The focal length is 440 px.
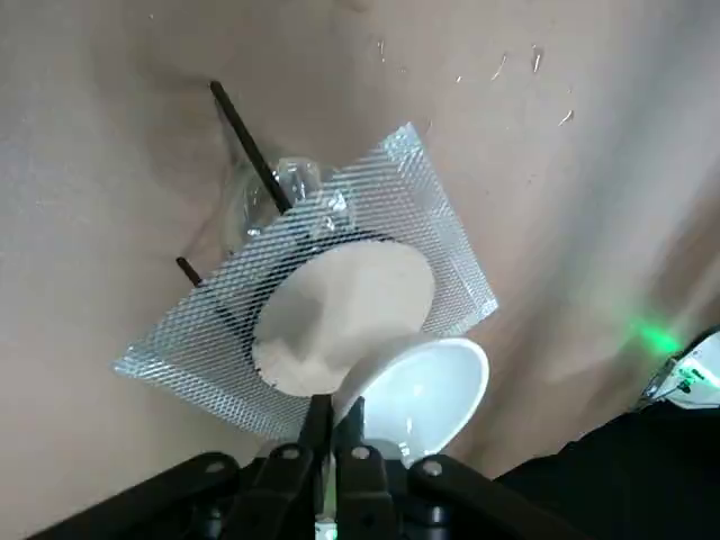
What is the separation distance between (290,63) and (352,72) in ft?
0.12

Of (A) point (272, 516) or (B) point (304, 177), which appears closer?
(A) point (272, 516)

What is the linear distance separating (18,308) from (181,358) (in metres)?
0.16

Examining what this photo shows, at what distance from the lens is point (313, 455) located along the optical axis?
0.11 m

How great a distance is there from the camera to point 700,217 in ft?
1.98

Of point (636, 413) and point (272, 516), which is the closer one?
point (272, 516)

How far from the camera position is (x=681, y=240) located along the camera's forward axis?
61.9 cm

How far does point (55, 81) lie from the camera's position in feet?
0.64

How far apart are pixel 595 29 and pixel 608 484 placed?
0.97m

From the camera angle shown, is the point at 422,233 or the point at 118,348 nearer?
the point at 422,233

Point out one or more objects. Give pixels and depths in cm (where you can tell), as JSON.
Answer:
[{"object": "small white crucible", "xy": [425, 383], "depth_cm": 16.7}, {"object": "white disc", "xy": [336, 304], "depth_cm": 17.5}, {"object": "wire mesh", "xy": [434, 197]}]

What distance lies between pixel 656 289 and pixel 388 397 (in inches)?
27.27

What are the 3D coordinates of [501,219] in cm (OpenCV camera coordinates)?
(12.7, -5.1, 39.8)

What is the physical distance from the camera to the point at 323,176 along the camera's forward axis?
28.4 centimetres

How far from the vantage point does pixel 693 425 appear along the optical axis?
104.5 cm

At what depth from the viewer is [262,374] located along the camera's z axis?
0.18m

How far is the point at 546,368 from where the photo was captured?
2.156 feet

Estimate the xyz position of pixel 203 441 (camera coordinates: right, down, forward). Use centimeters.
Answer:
(-14.0, 14.6, 38.3)
